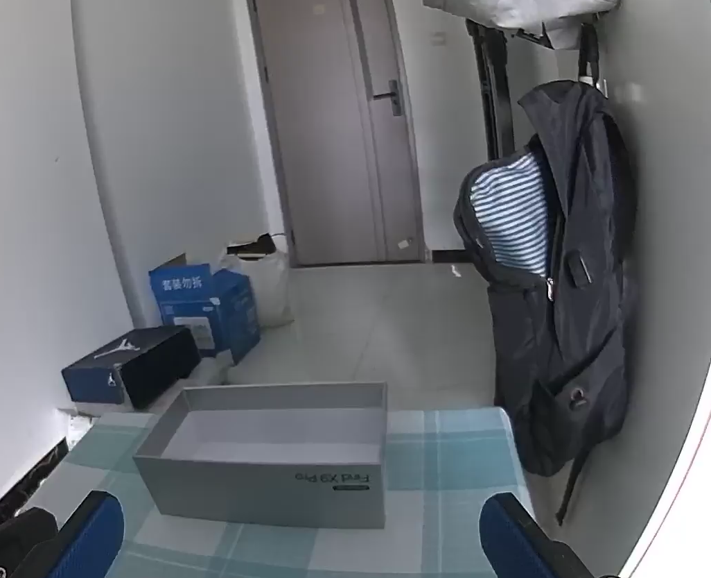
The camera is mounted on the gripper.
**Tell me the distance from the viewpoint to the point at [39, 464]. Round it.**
86 centimeters

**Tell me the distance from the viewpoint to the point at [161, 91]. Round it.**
156 centimeters

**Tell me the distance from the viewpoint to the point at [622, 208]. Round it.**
40 centimeters

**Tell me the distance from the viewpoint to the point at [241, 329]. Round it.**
153 centimeters

